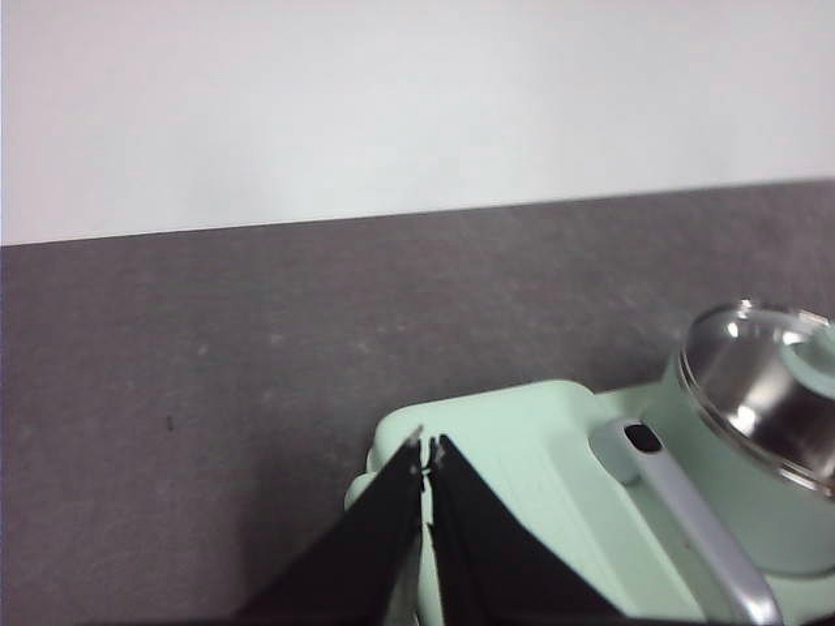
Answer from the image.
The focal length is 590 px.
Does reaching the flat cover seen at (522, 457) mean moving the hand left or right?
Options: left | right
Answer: right
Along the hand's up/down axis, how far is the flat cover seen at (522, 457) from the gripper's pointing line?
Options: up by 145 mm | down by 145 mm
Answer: down by 145 mm
